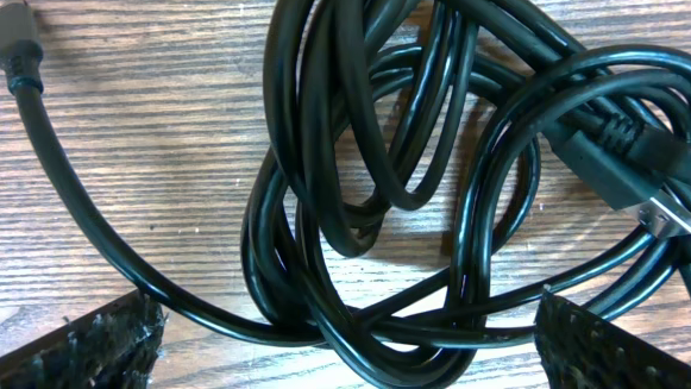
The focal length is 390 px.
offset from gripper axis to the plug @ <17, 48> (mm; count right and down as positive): -90, -58
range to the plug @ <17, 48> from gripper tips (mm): 113
